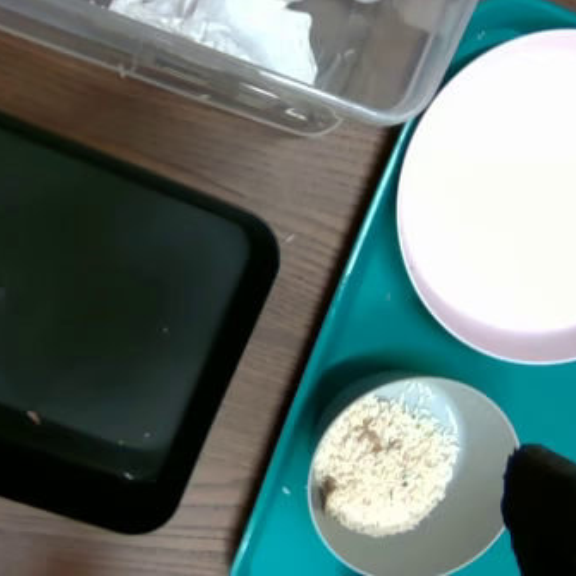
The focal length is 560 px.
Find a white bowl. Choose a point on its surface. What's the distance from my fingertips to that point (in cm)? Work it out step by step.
Where the fingertips would meet: at (235, 465), depth ≈ 9.5 cm
White bowl: at (554, 200), depth ≈ 32.9 cm
Ahead = object depth - fingertip depth = 32.9 - 9.5 = 23.4 cm
Right of the fingertips ≈ 18.7 cm
Down from the fingertips ≈ -7.4 cm
Straight-line distance = √(ahead² + right² + down²) = √(23.4² + 18.7² + (-7.4)²) = 30.9 cm
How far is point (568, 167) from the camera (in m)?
0.327
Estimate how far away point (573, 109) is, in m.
0.321
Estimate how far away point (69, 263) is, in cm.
31.1
